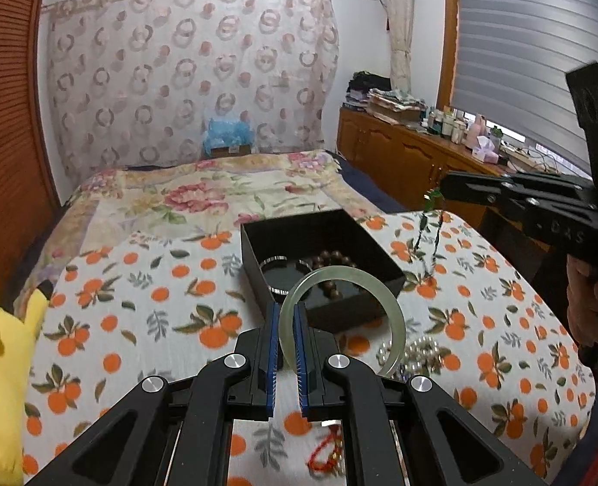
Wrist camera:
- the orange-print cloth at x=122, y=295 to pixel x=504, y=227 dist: 1646 millimeters
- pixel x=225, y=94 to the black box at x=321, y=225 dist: 1897 millimeters
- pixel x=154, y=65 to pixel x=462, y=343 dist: 2150 millimeters
